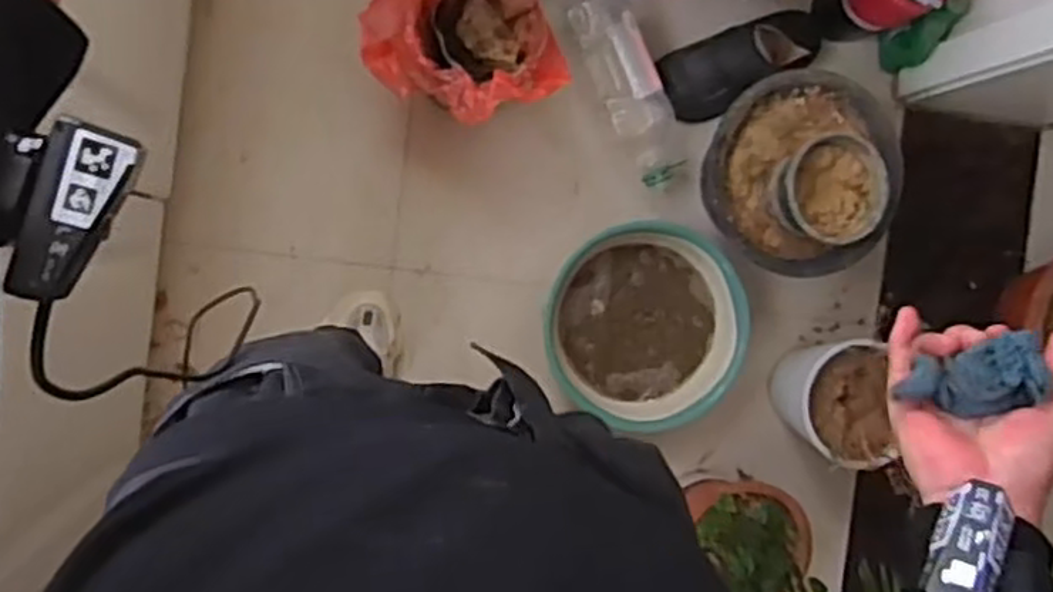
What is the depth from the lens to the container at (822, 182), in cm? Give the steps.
Edges: (769, 190), (890, 190)
True size across the line of sight ≈ 16.7 cm
Size in the image = 890 - 769 = 121 px
Focal length ≈ 940 px
Depth = focal length × true size / size in the image = 940 × 16.7 / 121 = 129.7 cm
